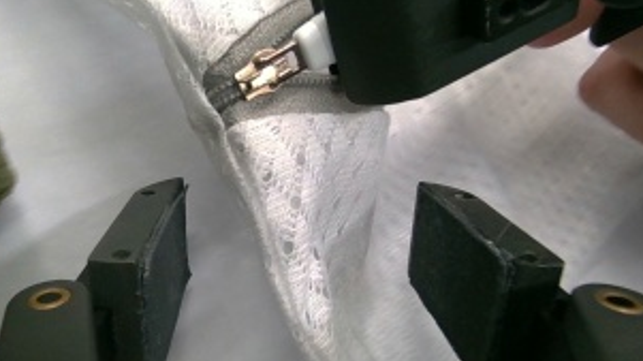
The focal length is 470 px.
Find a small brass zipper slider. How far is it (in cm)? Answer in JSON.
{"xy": [272, 67], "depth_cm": 8.3}
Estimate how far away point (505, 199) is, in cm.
15.1
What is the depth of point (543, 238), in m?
0.15
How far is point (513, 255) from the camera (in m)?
0.07
